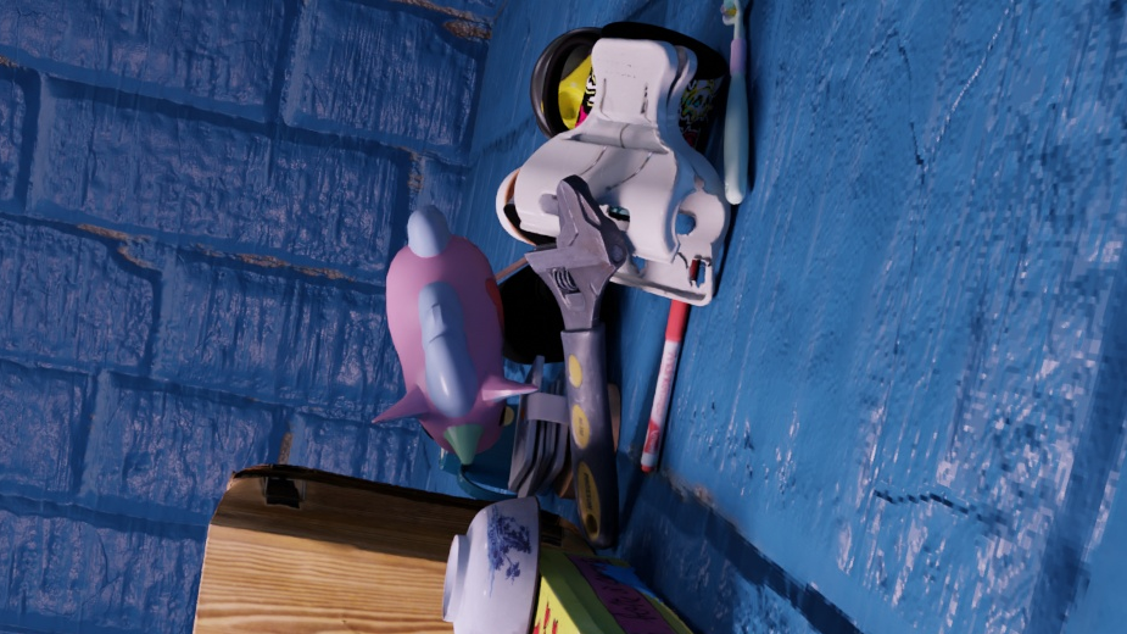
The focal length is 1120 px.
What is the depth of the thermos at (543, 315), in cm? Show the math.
Edges: (502, 314), (617, 314)
Actual size across the line of sight: about 9.7 cm
Size in pixels = 617 - 502 = 115 px
Depth = focal length * actual size / size in pixels = 1120 * 9.7 / 115 = 94.5 cm
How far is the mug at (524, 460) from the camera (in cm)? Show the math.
Edges: (559, 396), (467, 490)
Actual size across the line of sight: about 12.3 cm
Size in pixels = sqrt((559 - 467)^2 + (490 - 396)^2) = 132 px
Depth = focal length * actual size / size in pixels = 1120 * 12.3 / 132 = 104.4 cm
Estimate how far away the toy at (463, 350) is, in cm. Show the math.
Edges: (425, 205), (466, 465)
Actual size across the line of sight: about 20.3 cm
Size in pixels = sqrt((466 - 425)^2 + (465 - 205)^2) = 263 px
Depth = focal length * actual size / size in pixels = 1120 * 20.3 / 263 = 86.4 cm
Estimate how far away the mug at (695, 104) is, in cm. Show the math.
Edges: (532, 72), (725, 95)
Actual size across the line of sight: about 12.7 cm
Size in pixels = sqrt((725 - 532)^2 + (95 - 72)^2) = 194 px
Depth = focal length * actual size / size in pixels = 1120 * 12.7 / 194 = 73.3 cm
